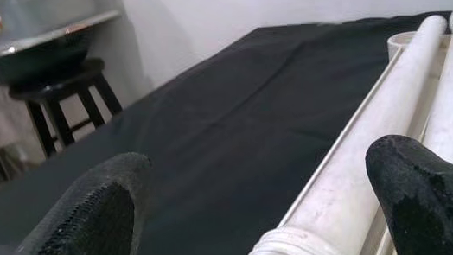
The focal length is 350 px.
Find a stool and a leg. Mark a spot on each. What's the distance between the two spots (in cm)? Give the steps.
Stool: pixel (44, 92), depth ≈ 91.5 cm
Leg: pixel (35, 110), depth ≈ 100.1 cm
Difference in the image plane ≈ 8.7 cm
Depth difference = 100.1 − 91.5 = 8.6 cm
Total distance = √(difference in the image plane² + depth difference²) = √(8.7² + 8.6²) = 12.2 cm
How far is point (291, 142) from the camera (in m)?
0.36
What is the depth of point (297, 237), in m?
0.15
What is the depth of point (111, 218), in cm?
7.4
